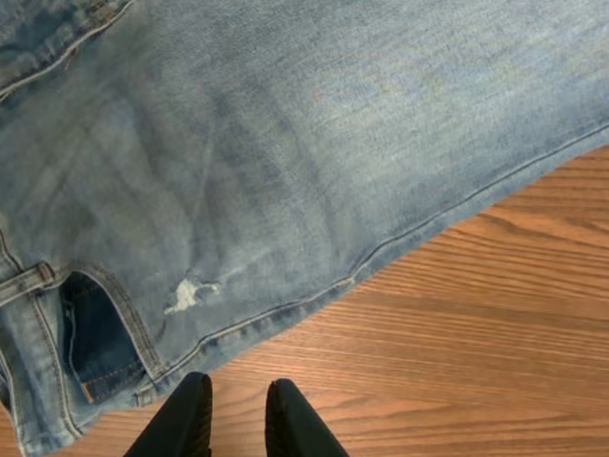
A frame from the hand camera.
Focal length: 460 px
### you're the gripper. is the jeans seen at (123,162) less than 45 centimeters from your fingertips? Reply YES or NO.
YES.

